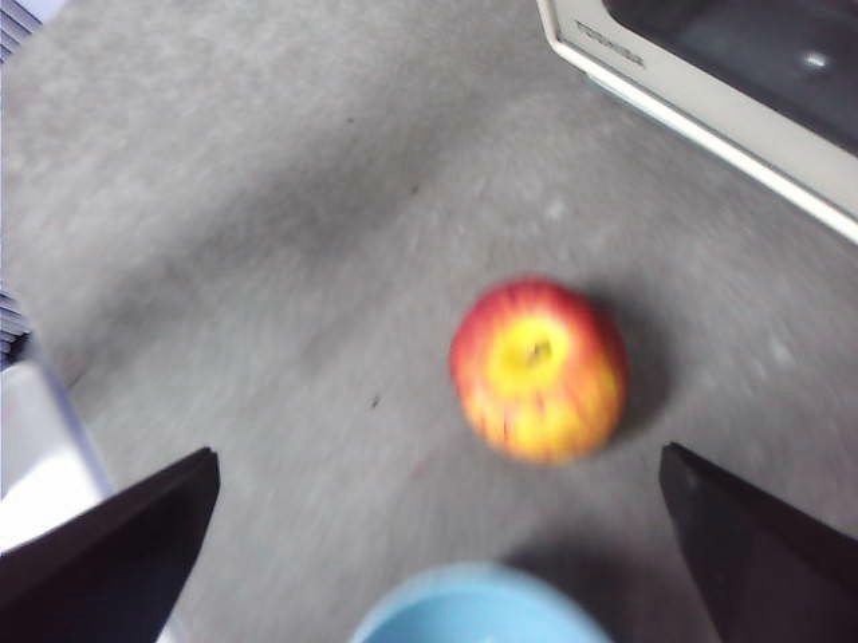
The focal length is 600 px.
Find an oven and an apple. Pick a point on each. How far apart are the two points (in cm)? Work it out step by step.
Oven: pixel (723, 82), depth ≈ 23.5 cm
Apple: pixel (539, 371), depth ≈ 22.9 cm
Gap in the image plane ≈ 13.3 cm
Depth gap = 23.5 - 22.9 = 0.6 cm
Distance = sqrt(gap in the image plane^2 + depth gap^2) = sqrt(13.3^2 + 0.6^2) = 13.3 cm
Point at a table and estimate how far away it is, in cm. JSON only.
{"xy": [270, 228], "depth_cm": 37.8}
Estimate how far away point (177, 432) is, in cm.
35.1
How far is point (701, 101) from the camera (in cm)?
25.7
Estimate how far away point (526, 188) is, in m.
0.326
